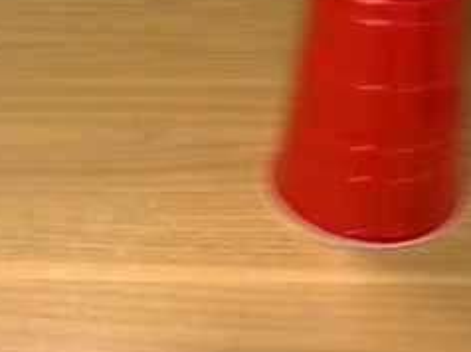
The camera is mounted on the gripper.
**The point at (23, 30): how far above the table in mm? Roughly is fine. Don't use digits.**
Zero millimetres

